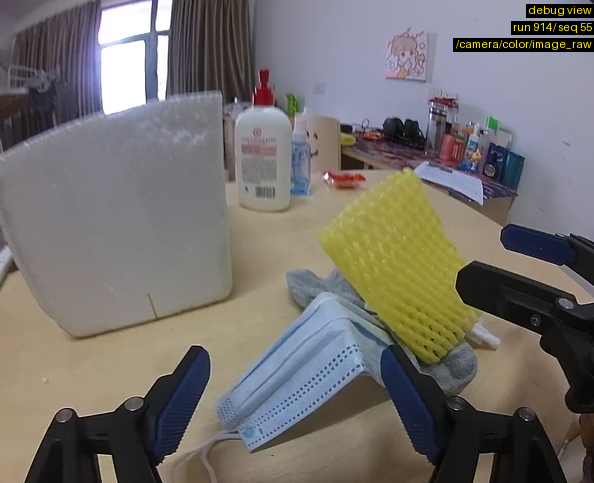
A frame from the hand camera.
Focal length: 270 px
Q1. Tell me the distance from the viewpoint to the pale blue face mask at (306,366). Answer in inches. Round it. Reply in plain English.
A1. It's about 4 in away.

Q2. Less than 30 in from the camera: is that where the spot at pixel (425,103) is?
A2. Nope

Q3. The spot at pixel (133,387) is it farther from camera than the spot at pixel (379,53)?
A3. Nope

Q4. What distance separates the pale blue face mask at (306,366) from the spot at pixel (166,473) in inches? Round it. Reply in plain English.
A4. Looks like 4 in.

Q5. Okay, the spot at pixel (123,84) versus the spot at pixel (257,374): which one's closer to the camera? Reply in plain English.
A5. The spot at pixel (257,374) is the nearer one.

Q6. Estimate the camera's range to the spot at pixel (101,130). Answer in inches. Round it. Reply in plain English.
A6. It's roughly 4 in from the lens.

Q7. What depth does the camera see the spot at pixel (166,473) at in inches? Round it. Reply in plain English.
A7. Maybe 4 in.

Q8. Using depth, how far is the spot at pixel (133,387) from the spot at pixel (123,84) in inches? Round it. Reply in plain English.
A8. Roughly 148 in in a straight line.

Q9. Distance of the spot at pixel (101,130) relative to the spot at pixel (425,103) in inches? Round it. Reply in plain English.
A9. Around 55 in.

